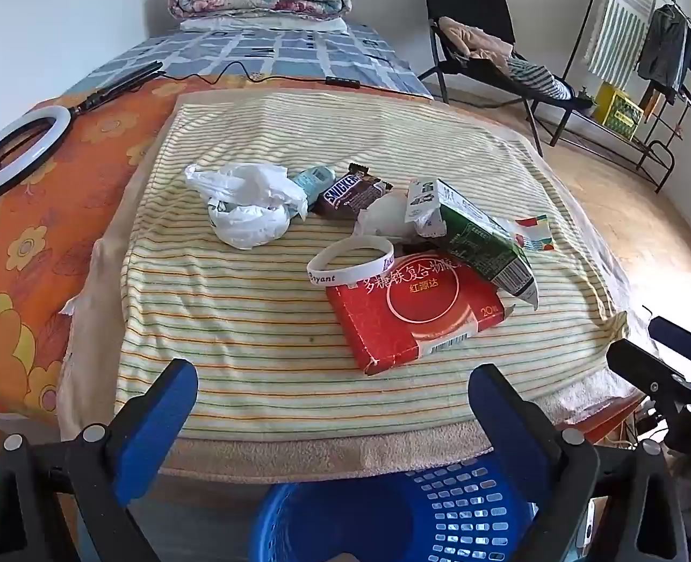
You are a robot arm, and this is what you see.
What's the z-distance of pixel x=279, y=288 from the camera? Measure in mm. About 252 millimetres.
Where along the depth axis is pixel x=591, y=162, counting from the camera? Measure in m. About 1.570 metres from the camera.
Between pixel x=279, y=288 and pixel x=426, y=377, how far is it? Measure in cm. Approximately 13.0 centimetres.
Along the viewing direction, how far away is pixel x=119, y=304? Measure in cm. Roughly 21.3 centimetres.
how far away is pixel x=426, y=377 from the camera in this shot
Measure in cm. That's 23.3 centimetres.
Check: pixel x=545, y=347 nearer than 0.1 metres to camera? no
